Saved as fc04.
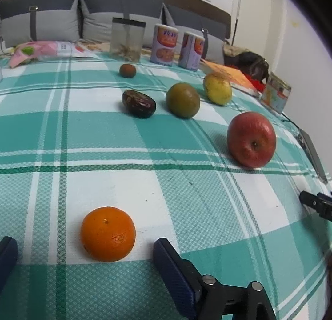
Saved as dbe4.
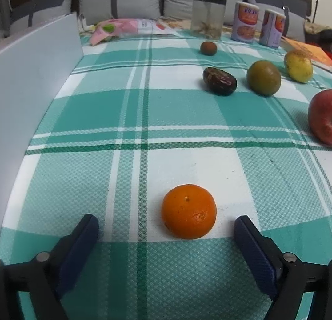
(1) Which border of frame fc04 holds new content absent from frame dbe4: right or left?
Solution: right
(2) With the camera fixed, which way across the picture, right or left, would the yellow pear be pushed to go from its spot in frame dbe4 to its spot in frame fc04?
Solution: left
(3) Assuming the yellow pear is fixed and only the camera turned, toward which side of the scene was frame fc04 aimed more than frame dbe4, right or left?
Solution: right
